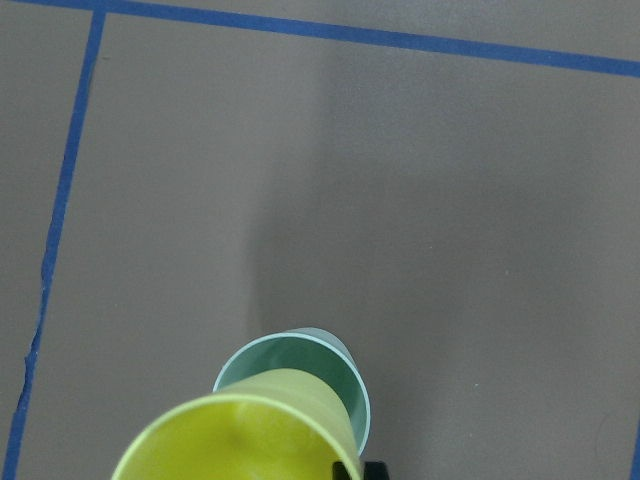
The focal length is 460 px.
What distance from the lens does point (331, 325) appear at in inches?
11.98

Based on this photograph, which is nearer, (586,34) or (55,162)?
(586,34)

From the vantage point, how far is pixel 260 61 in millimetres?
315

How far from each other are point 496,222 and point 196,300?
8.06 inches

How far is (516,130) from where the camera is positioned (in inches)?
11.69

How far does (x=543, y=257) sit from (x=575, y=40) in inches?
5.56

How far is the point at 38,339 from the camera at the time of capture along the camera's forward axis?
1.064 feet

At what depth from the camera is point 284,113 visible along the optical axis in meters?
0.312

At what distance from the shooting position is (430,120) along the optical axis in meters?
0.303

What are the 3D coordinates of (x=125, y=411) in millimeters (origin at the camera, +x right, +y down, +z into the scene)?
(-134, 119, 316)

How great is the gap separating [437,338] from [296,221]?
0.391 ft

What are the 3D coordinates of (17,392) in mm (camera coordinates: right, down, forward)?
(-214, 109, 324)

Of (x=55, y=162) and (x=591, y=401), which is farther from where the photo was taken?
(x=55, y=162)

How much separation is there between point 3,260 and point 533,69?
0.387 meters

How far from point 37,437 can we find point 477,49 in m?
0.400

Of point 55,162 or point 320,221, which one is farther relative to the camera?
point 55,162

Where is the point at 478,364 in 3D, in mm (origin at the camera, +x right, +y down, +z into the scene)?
(101, 80, 294)

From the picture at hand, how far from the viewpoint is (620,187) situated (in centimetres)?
29.0

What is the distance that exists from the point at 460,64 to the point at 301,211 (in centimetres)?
14.2

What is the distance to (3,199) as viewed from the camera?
33.1 centimetres

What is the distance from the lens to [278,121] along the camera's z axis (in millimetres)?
313
